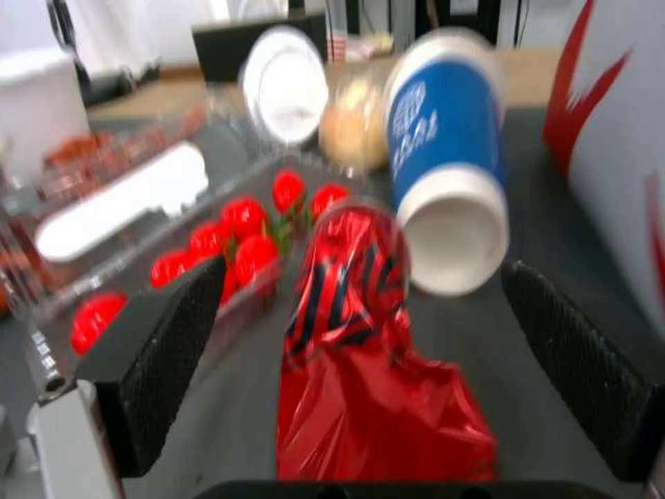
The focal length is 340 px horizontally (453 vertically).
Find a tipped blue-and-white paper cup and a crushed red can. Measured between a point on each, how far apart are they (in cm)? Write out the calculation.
Tipped blue-and-white paper cup: at (446, 174), depth ≈ 16.9 cm
Crushed red can: at (360, 332), depth ≈ 14.2 cm
Difference in the image plane ≈ 7.1 cm
Depth difference = 16.9 - 14.2 = 2.7 cm
Straight-line distance = √(difference in the image plane² + depth difference²) = √(7.1² + 2.7²) = 7.6 cm
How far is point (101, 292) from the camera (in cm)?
21.0
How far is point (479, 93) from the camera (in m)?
0.204
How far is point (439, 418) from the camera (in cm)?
10.8
